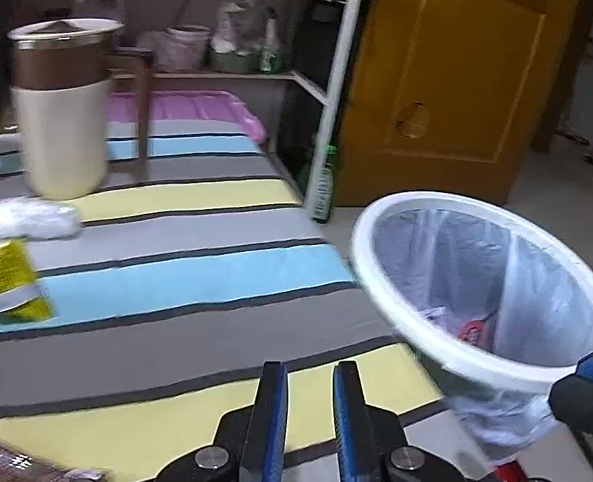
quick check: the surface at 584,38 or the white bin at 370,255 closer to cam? I'd say the white bin at 370,255.
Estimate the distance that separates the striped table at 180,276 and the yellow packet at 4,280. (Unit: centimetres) Estimated: 11.2 centimetres.
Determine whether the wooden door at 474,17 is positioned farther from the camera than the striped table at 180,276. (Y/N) Y.
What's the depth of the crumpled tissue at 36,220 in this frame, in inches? I'd estimate 10.3 inches.
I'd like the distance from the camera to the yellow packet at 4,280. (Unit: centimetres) Estimated at 19.2 centimetres.
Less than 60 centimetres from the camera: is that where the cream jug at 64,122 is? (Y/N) Y.
